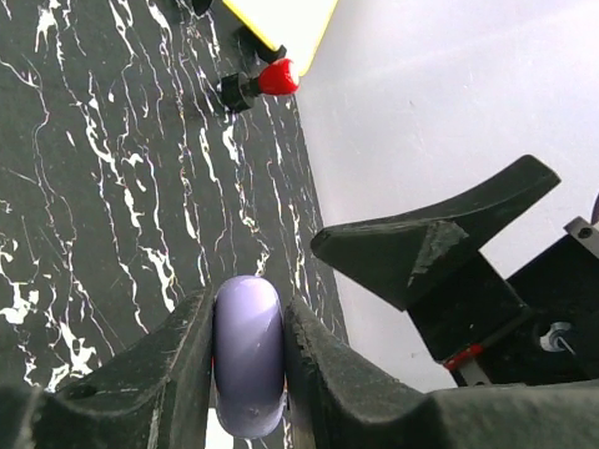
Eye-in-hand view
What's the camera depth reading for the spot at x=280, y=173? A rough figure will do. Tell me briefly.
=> 62 cm from the camera.
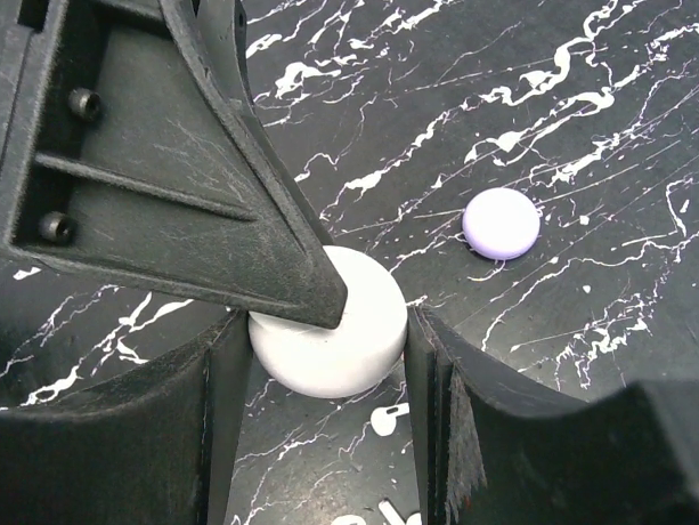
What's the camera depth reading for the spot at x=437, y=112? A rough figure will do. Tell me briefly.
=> 35 cm from the camera.
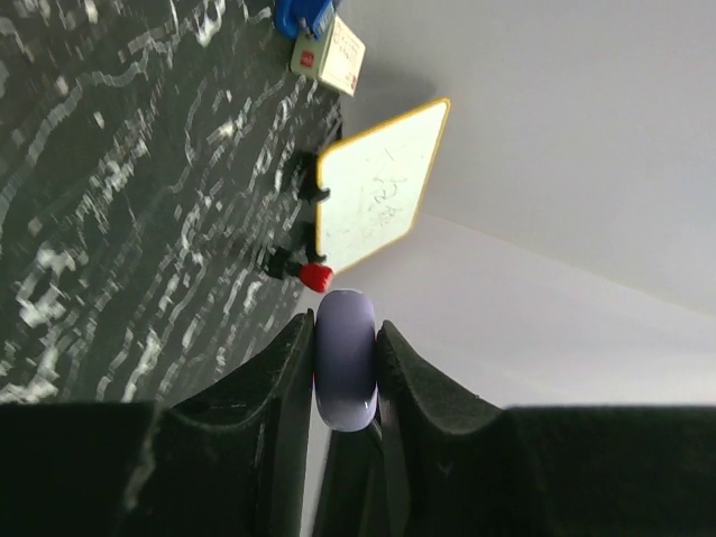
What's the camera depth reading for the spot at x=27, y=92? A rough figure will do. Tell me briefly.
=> 18 cm from the camera.
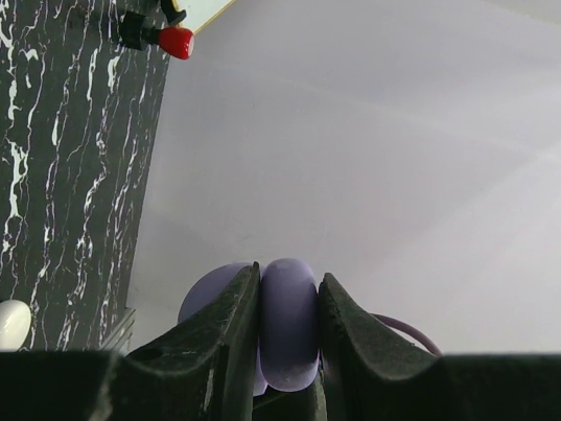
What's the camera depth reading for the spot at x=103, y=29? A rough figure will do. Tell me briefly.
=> 43 cm from the camera.
